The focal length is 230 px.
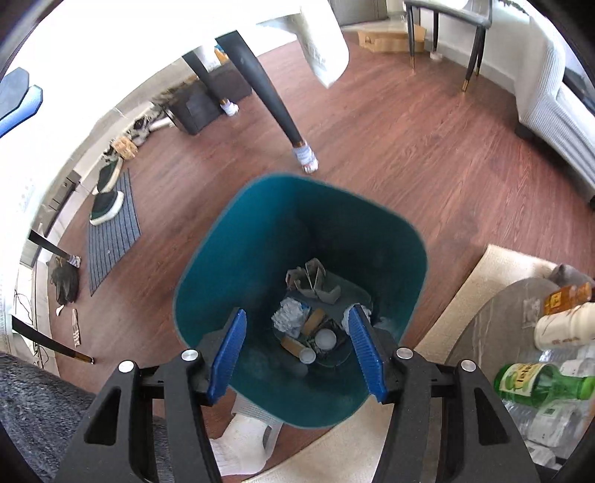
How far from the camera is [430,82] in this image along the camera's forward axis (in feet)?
2.31

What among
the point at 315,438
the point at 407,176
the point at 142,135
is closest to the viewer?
the point at 315,438

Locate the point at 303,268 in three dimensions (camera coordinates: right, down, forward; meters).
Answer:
(0.012, 0.034, 0.442)

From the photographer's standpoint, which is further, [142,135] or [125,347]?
[142,135]

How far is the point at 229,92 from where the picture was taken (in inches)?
30.44

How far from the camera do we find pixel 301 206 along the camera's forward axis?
302mm

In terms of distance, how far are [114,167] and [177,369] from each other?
139.7 cm

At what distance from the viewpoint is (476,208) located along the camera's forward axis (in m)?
0.47

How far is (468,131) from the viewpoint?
56.1 cm

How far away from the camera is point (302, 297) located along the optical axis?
0.47 meters

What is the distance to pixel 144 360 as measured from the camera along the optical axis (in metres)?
0.52

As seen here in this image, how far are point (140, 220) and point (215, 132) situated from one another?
468mm

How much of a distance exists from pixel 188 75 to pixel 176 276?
77.7 centimetres

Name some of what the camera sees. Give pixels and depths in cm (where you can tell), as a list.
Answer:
- teal bin (298, 237): 38.1 cm
- green bottle (539, 385)
- round table (495, 327)

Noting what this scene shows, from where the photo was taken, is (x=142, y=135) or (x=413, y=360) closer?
(x=413, y=360)

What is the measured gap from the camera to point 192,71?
62.5cm

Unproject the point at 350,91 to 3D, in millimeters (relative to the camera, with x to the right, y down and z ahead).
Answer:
(216, -650, 746)

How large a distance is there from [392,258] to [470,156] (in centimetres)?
59.0
